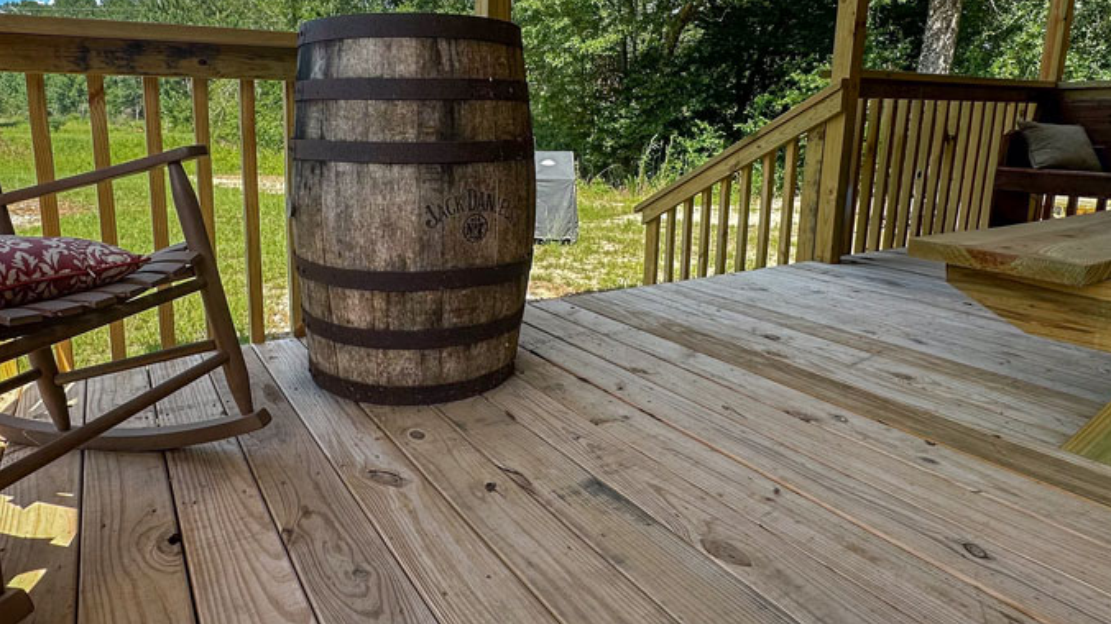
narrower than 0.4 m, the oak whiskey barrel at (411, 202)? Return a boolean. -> False
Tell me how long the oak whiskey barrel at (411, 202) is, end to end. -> It's 0.85 m long.
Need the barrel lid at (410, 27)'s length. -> I'd put the barrel lid at (410, 27) at 0.47 m.
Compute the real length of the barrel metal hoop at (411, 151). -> I'd guess 0.51 m.
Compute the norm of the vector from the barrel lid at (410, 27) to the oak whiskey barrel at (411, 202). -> Roughly 0.37 m.
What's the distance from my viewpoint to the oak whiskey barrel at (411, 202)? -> It's about 1.74 m away.
